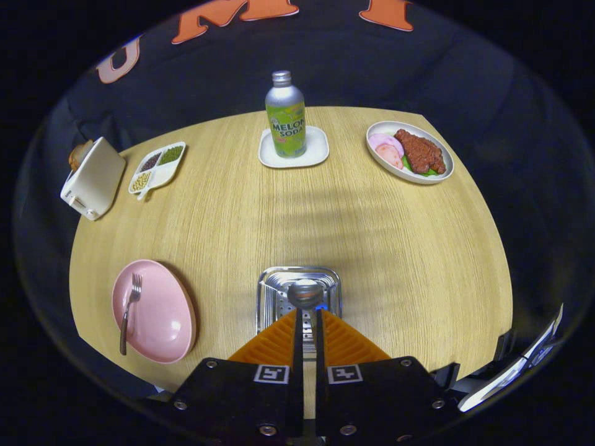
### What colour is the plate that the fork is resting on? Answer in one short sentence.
The plate under the fork is pink.

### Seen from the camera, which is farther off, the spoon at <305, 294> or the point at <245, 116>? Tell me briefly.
I'd go with the point at <245, 116>.

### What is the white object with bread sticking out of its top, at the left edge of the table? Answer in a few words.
A toaster.

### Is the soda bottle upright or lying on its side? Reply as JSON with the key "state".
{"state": "upright"}

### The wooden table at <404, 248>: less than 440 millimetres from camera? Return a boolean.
true

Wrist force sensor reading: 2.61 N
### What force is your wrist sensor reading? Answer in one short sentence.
My wrist force sensor reads 2.61 N.

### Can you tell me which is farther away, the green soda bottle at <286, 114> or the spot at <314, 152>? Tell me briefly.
Looks like the spot at <314, 152>.

